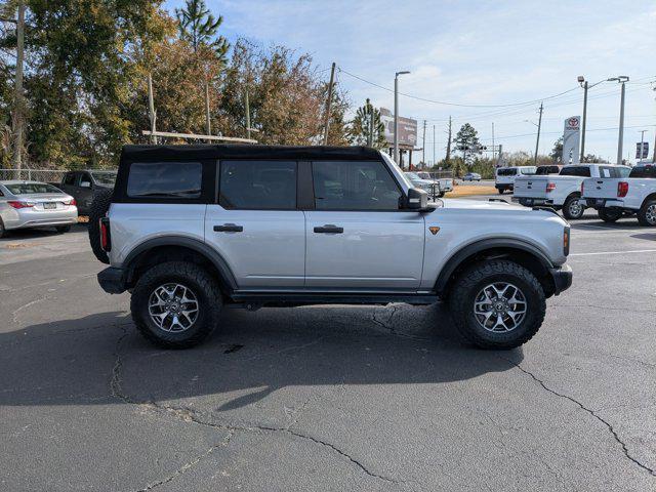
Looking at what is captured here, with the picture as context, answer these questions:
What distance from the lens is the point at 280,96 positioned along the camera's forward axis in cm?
3028

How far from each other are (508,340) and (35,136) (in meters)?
19.9

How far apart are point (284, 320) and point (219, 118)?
24702 mm

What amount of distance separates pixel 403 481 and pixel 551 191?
16.2m

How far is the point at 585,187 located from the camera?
1573 cm

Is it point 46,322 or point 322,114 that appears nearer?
point 46,322

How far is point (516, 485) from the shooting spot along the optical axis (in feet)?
9.39

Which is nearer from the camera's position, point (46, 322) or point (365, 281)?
point (365, 281)

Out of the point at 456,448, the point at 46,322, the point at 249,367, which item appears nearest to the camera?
the point at 456,448

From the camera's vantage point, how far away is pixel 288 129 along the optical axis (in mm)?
30266

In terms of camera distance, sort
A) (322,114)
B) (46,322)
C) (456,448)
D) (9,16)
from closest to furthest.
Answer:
(456,448) < (46,322) < (9,16) < (322,114)

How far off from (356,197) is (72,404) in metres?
2.89

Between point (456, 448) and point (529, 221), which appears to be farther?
point (529, 221)

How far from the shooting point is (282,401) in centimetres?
391

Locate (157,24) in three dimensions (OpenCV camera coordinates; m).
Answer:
(-5.90, -7.67, 18.30)

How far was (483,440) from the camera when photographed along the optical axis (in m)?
3.34

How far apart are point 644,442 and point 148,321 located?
13.2 ft

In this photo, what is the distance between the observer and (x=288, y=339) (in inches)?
210

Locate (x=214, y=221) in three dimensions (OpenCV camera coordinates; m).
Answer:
(-1.05, -0.22, 4.91)

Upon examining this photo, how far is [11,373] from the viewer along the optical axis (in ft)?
14.5

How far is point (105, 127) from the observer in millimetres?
21312

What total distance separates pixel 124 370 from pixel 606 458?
365 centimetres

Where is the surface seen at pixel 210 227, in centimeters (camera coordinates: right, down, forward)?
(-109, -18, 491)
